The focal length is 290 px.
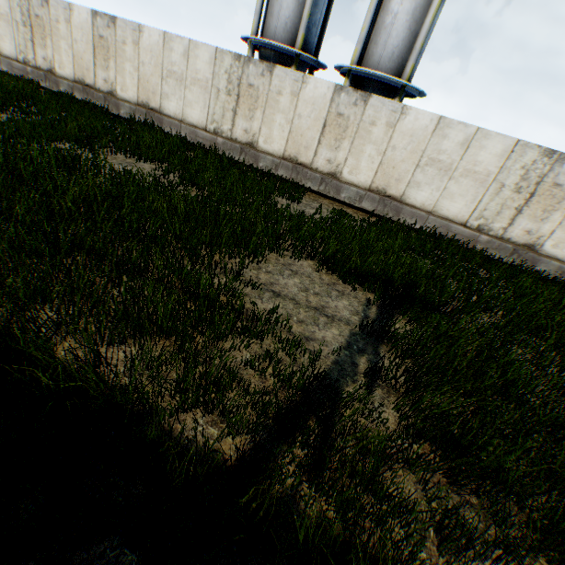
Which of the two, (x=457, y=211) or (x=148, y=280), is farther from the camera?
(x=457, y=211)

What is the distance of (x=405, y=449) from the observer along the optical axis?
3077 mm

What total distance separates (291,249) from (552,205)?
30.1 ft

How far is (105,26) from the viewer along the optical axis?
40.3ft

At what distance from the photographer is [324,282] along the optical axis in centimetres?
594

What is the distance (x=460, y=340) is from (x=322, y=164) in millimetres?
8968

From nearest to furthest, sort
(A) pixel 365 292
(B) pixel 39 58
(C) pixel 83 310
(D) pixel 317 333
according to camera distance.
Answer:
(C) pixel 83 310, (D) pixel 317 333, (A) pixel 365 292, (B) pixel 39 58

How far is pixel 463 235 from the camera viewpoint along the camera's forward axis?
1086cm

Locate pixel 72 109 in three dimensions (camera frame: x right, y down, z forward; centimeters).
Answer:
(-850, -699, 1171)

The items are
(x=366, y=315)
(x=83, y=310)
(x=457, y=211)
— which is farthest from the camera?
(x=457, y=211)

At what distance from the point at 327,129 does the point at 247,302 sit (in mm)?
9038

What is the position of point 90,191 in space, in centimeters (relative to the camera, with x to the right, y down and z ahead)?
(-355, -167, 537)

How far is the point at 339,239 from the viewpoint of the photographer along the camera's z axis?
717cm

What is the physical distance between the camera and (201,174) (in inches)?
331

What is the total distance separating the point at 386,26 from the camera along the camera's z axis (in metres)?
14.0

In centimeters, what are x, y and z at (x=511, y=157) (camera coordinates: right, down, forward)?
(731, -399, 955)

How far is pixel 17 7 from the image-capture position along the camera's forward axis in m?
13.3

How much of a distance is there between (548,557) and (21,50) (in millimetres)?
23507

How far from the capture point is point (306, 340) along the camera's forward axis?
4.29 m

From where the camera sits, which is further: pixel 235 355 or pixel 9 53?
pixel 9 53

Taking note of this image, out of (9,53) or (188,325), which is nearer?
(188,325)

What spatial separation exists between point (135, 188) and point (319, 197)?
7.37m

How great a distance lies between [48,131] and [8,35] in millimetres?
11848
